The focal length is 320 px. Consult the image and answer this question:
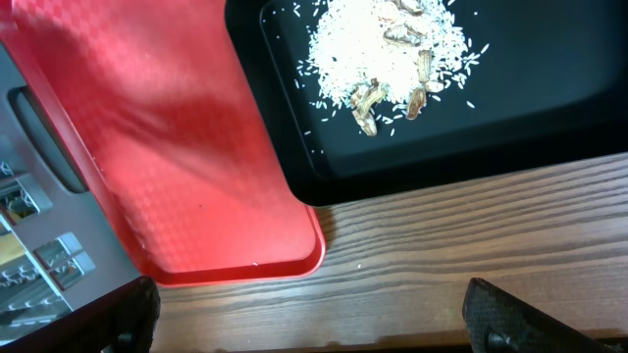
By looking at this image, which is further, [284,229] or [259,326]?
[259,326]

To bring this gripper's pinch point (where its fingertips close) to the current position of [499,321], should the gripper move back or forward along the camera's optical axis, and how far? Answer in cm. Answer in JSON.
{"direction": "back", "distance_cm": 1.8}

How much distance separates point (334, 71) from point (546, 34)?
0.493 feet

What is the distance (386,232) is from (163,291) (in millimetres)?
356

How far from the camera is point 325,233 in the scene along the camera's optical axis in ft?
1.11

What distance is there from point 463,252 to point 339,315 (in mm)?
165

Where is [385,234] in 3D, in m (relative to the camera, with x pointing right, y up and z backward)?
(0.073, -0.058, -0.315)

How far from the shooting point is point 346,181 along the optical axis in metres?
0.30

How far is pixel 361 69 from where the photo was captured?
0.26 m

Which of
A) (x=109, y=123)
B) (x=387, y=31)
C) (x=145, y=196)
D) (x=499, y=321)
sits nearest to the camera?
(x=499, y=321)

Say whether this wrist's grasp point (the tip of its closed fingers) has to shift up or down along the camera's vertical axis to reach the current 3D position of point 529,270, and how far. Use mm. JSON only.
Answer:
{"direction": "down", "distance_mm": 49}

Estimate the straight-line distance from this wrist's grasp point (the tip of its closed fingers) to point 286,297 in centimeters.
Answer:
32.2

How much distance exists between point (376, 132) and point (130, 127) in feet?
0.93

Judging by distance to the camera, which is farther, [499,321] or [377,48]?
[377,48]

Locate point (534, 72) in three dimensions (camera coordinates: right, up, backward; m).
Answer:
(0.159, 0.074, -0.224)

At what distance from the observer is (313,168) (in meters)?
0.31

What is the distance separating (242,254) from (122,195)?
0.18 m

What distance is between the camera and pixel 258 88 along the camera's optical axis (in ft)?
0.87

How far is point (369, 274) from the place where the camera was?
13.35 inches

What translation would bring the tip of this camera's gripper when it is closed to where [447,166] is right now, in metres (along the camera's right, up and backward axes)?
(0.113, 0.043, -0.167)

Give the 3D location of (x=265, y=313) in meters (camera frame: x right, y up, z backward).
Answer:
(-0.060, -0.181, -0.418)

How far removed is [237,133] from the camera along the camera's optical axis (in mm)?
324

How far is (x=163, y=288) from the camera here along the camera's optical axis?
47.1 cm

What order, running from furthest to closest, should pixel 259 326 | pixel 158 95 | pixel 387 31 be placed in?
pixel 259 326, pixel 158 95, pixel 387 31

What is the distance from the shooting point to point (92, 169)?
412 millimetres

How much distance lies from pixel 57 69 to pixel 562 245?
0.55 metres

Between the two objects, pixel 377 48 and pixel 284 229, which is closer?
pixel 377 48
